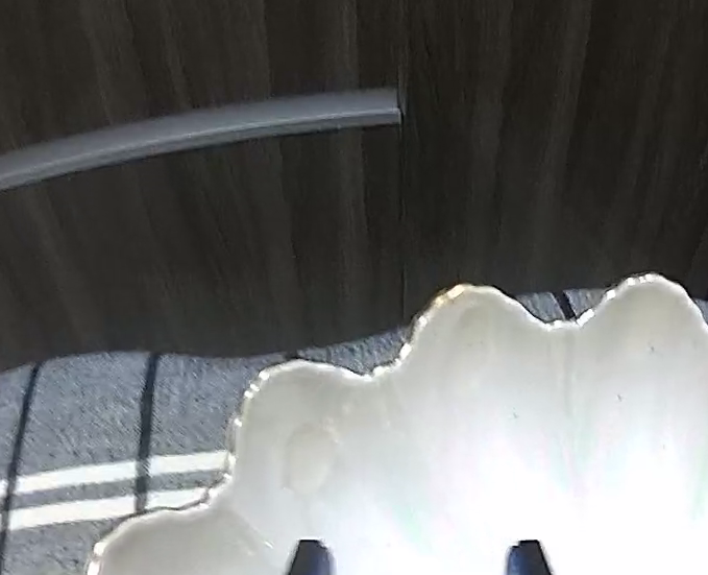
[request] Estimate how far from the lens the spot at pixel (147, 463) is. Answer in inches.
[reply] 9.5 inches
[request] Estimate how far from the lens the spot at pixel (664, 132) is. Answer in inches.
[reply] 25.3 inches
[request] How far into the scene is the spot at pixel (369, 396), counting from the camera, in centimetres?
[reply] 18.4 centimetres
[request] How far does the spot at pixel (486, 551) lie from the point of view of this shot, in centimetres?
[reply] 18.8 centimetres
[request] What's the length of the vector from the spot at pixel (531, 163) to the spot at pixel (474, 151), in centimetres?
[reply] 6.6 centimetres
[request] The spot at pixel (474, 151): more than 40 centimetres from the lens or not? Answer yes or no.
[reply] yes
